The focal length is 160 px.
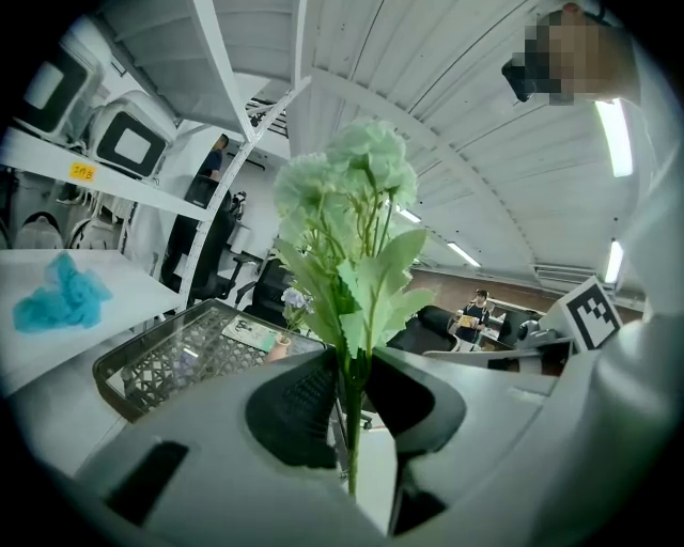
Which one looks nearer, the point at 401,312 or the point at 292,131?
the point at 401,312

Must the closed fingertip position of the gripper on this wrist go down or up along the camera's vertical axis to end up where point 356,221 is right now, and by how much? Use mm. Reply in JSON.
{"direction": "up", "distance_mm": 83}

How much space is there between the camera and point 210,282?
3.037ft

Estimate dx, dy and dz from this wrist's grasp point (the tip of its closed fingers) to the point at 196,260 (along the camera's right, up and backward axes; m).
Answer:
(-0.721, 0.102, -0.492)

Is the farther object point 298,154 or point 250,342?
point 298,154

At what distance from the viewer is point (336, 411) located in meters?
0.394

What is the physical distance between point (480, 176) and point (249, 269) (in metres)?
4.564

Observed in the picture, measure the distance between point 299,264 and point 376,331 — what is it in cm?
6.0

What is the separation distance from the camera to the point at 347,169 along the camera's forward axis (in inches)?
3.44

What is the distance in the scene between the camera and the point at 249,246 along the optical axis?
3.635m

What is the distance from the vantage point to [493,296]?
3.373m

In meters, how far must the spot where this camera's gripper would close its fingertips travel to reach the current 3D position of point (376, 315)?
0.039

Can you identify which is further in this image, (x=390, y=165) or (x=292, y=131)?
(x=292, y=131)

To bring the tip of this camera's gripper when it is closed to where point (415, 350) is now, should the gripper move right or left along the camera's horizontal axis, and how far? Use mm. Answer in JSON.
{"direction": "right", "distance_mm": 456}

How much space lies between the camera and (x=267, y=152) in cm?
282.6

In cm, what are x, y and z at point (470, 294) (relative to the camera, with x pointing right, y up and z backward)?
(356.9, -69.0, -393.0)

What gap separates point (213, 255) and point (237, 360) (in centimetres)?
81.1

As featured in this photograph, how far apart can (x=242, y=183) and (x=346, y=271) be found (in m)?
4.747

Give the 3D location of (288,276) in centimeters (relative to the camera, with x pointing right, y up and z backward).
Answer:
(-51.1, -5.1, -136.6)

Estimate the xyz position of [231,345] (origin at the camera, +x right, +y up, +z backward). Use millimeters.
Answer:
(-403, -265, -466)

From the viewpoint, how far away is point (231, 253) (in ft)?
10.793

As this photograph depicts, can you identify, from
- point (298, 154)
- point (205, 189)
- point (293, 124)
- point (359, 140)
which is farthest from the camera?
point (298, 154)

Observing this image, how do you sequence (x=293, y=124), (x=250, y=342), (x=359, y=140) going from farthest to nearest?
1. (x=293, y=124)
2. (x=250, y=342)
3. (x=359, y=140)

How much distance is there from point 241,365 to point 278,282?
95.3 centimetres

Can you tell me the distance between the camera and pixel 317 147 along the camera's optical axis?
255.3cm

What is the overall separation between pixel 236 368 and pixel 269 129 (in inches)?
175.59

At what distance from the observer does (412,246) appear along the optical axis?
97 millimetres
